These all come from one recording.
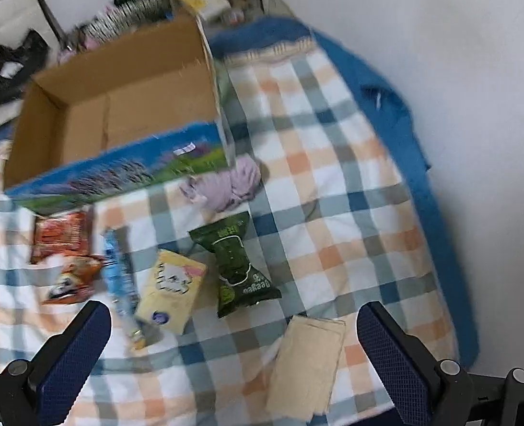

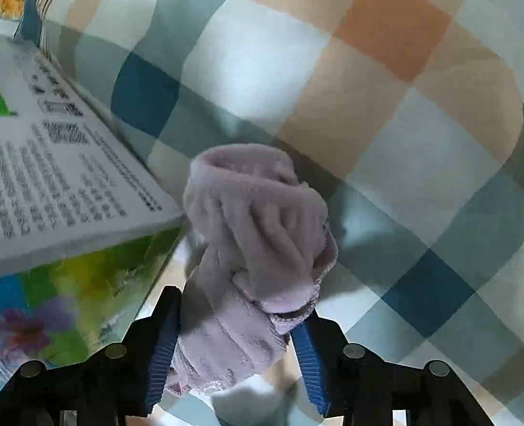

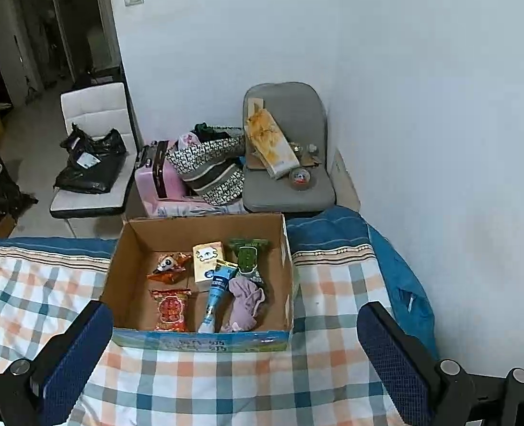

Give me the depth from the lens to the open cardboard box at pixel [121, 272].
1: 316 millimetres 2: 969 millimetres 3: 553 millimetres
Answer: 3
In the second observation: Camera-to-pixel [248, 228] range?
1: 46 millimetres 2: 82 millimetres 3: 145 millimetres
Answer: 2
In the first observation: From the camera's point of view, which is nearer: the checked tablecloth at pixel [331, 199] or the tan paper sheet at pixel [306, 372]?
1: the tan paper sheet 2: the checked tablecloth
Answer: 1
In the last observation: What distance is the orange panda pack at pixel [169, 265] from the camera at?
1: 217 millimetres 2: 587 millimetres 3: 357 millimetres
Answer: 2
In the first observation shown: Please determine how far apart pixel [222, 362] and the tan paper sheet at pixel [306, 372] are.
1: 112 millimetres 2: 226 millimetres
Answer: 1
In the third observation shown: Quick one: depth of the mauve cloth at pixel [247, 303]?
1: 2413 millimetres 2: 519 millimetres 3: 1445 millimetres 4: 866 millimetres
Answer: 2
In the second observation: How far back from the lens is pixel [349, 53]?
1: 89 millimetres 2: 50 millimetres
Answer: 1
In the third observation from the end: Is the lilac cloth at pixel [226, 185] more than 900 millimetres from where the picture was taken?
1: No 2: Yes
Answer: 1
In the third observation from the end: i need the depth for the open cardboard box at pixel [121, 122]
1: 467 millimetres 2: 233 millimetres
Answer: 1
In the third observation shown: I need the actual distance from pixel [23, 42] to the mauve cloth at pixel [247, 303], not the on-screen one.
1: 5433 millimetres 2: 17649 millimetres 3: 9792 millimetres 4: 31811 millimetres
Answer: 1
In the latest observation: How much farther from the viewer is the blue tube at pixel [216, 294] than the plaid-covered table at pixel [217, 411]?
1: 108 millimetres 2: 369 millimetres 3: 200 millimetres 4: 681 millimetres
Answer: 1
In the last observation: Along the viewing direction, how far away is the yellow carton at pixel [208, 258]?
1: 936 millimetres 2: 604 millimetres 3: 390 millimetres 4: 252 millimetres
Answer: 2
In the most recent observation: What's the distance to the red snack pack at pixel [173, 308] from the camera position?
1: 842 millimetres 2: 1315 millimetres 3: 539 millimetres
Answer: 3
